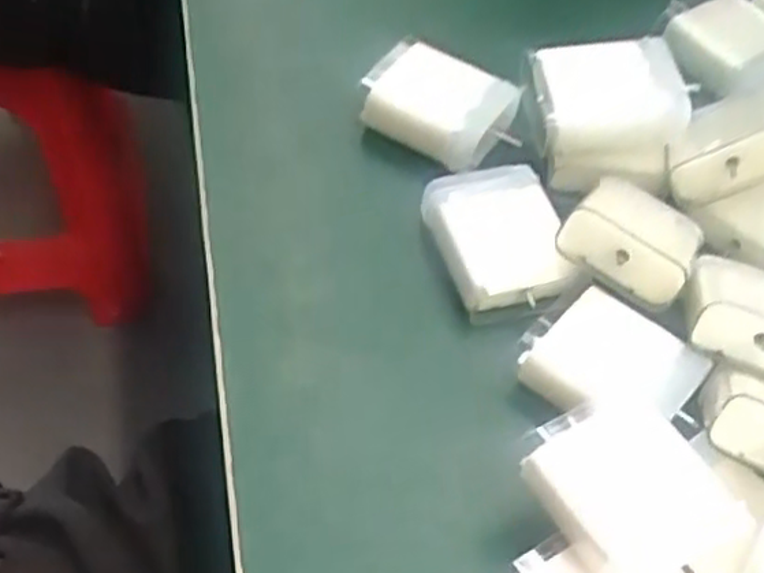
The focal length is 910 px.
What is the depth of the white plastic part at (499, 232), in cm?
31.5
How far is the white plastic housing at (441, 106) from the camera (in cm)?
34.7
